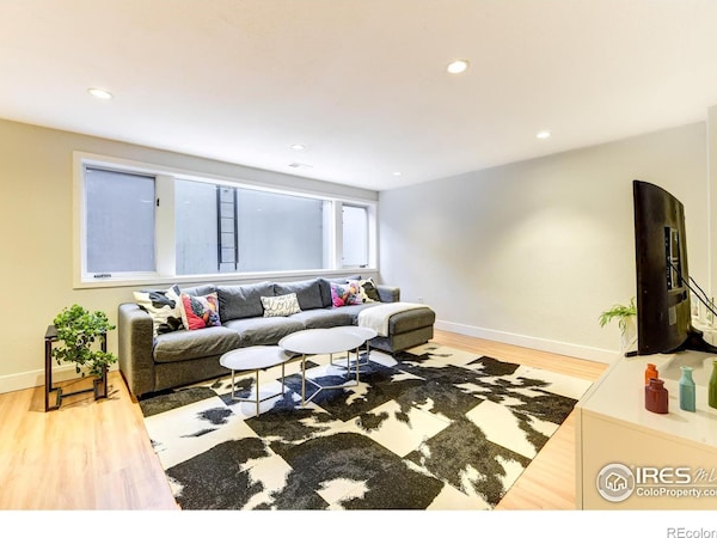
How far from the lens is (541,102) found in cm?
234

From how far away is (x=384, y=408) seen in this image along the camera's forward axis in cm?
234

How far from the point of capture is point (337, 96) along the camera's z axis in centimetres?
224

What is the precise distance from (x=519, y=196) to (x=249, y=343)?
3.72m

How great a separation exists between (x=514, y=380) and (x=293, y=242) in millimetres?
3610

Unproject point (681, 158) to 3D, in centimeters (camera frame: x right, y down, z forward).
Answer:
(303, -104, 282)

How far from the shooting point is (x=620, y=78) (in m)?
2.01

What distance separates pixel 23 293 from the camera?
8.95ft

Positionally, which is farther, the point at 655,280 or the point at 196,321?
the point at 196,321

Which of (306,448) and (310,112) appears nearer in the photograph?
(306,448)

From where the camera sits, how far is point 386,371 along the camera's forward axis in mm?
3066

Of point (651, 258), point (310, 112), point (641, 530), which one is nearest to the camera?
point (641, 530)

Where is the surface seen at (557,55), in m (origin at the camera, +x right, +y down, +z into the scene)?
(1.17, -1.25, 1.77)

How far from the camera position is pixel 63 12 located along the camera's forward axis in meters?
1.47

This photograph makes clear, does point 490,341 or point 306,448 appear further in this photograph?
point 490,341

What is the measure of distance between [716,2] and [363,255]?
4889 mm

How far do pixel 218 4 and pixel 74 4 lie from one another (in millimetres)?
664

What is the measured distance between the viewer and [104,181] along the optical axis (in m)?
3.26

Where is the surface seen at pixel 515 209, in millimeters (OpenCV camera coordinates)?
(2061, -775, 3955)

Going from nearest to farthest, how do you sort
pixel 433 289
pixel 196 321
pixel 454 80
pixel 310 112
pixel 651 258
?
1. pixel 651 258
2. pixel 454 80
3. pixel 310 112
4. pixel 196 321
5. pixel 433 289

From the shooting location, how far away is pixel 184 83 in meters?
2.06

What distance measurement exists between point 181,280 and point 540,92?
3992 millimetres

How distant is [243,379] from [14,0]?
2797 mm
